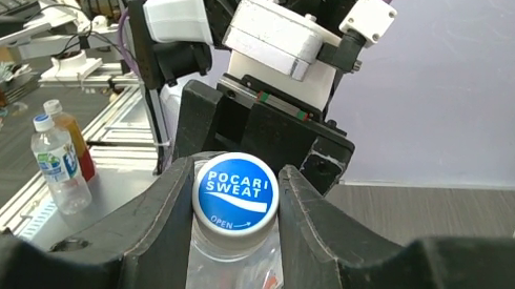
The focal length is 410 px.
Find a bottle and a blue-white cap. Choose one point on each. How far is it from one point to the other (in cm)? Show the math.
Bottle: pixel (54, 151), depth ≈ 71.9 cm
Blue-white cap: pixel (235, 189), depth ≈ 13.2 cm
Offset in the image plane ≈ 33.1 cm
Depth offset = 71.9 − 13.2 = 58.7 cm
Straight-line distance = √(offset in the image plane² + depth offset²) = √(33.1² + 58.7²) = 67.4 cm
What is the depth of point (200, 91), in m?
0.227
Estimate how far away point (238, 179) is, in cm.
13.3
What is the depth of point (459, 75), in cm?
71.3
